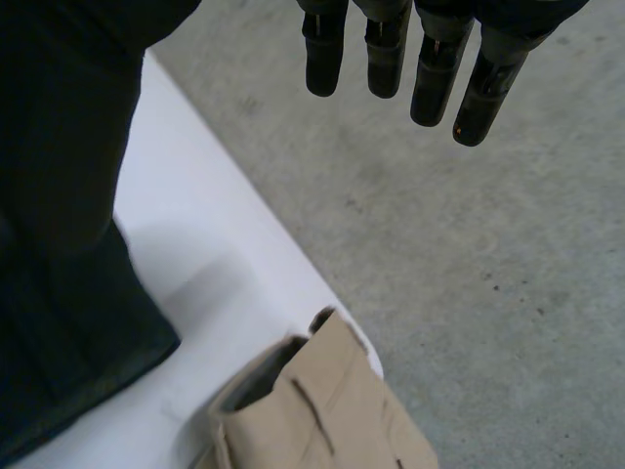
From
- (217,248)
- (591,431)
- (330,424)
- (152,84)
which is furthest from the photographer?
(591,431)

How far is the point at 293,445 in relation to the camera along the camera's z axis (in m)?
0.20

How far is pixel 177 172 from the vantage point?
41.1 centimetres

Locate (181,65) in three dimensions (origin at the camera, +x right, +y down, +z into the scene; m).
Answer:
(-0.189, -0.244, 0.564)

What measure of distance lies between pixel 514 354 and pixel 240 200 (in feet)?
1.57

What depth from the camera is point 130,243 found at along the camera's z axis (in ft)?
0.94

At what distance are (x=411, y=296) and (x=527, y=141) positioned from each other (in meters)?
0.27

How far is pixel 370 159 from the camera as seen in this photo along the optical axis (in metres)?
0.56

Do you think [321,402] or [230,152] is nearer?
[321,402]

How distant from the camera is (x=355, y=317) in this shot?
0.62m

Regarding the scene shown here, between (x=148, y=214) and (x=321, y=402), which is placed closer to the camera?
(x=321, y=402)

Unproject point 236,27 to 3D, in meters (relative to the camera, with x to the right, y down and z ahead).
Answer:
(-0.102, -0.286, 0.538)

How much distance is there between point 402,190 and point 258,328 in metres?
0.31

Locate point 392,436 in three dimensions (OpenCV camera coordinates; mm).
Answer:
(65, 161, 300)

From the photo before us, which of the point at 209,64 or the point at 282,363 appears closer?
the point at 282,363

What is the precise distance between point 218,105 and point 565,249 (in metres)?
0.54

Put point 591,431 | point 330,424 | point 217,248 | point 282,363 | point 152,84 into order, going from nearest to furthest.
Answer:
point 330,424 → point 282,363 → point 217,248 → point 152,84 → point 591,431

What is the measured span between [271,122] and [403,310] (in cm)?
35.2

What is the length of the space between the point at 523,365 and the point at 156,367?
574 mm

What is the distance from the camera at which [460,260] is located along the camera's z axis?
1.872 feet

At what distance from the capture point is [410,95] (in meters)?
0.52

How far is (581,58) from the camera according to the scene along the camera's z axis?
0.48 metres

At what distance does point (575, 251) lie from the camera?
539 mm
